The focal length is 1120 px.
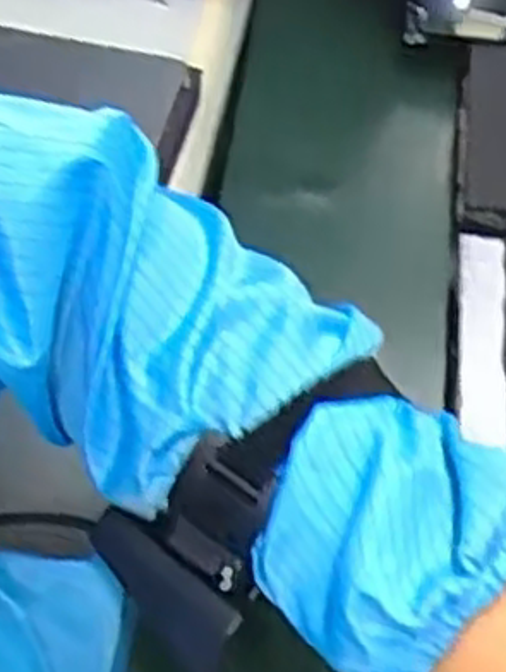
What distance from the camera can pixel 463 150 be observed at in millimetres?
585

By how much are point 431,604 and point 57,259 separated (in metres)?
0.154

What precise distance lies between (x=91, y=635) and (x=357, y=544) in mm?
339

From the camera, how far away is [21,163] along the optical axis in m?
0.342

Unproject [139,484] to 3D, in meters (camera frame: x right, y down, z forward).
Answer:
(-0.039, 0.051, 0.378)

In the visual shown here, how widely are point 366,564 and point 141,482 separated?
92 mm

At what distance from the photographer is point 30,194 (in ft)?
1.124

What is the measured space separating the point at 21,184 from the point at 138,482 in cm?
10.6

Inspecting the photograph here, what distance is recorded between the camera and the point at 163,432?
36.6 centimetres

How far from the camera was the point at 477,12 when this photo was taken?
607mm

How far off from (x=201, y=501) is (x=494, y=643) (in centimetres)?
10.6

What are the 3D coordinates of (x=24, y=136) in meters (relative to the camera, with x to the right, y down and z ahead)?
(-0.069, -0.060, 0.346)

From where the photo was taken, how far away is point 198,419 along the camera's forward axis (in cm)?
36.6

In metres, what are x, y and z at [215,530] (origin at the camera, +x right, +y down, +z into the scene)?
(-0.013, 0.066, 0.373)

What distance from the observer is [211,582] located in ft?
1.270

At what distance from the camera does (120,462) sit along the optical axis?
379mm

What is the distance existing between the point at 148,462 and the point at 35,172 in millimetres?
100

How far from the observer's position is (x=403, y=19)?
0.626 m
